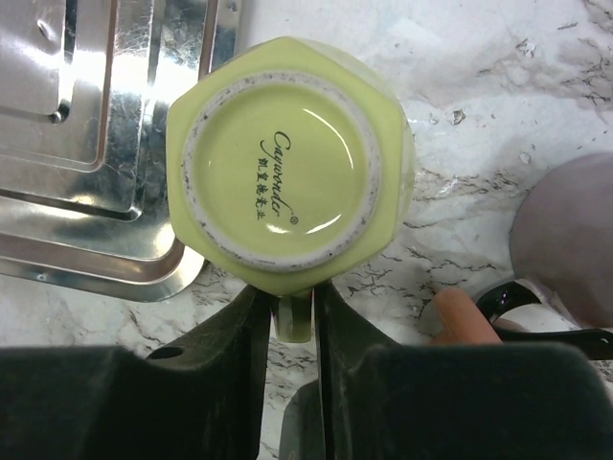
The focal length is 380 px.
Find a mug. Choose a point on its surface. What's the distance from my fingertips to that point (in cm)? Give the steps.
Where the fingertips would meet: at (294, 282), depth ≈ 14.9 cm
Mug: at (290, 149), depth ≈ 9.0 cm
Ahead = object depth − fingertip depth = 9.0 − 14.9 = -5.9 cm
Right of the fingertips ≈ 0.1 cm
Down from the fingertips ≈ -3.9 cm
Total distance = √(ahead² + right² + down²) = √((-5.9)² + 0.1² + (-3.9)²) = 7.1 cm
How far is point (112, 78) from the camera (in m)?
0.191
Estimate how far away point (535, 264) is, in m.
0.180
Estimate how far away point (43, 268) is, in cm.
21.3
